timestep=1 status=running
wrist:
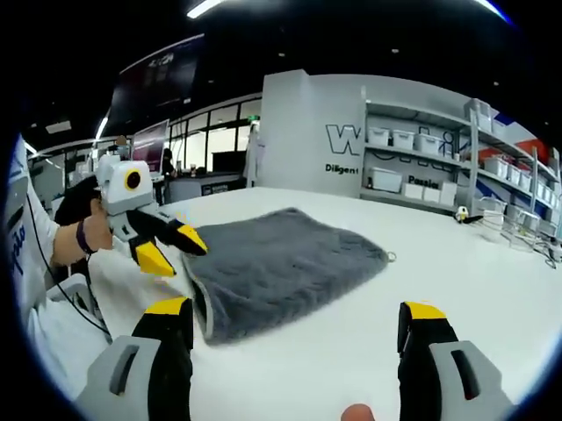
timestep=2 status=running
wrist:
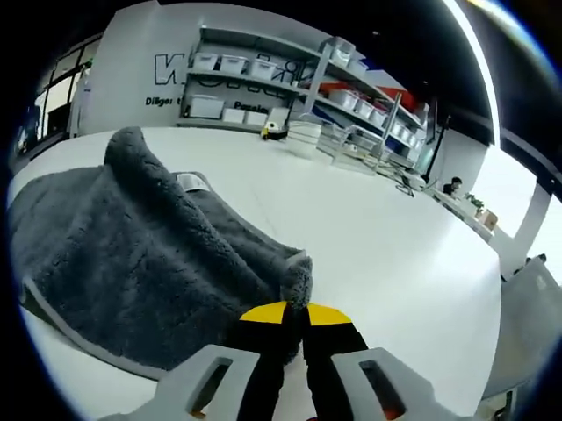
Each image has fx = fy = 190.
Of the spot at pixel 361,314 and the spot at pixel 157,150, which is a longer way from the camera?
The spot at pixel 157,150
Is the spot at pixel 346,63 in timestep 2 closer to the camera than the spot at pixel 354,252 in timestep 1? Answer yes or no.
No
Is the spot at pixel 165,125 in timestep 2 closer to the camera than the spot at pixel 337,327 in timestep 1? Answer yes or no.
No
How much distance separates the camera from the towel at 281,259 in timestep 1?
Roughly 32.9 cm
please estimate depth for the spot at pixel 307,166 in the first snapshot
Roughly 280.3 cm
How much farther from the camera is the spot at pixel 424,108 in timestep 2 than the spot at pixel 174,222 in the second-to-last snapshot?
281.2 cm
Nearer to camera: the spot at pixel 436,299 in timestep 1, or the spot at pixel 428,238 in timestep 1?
The spot at pixel 436,299 in timestep 1
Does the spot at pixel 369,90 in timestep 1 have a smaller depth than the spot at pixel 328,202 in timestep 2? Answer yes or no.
No
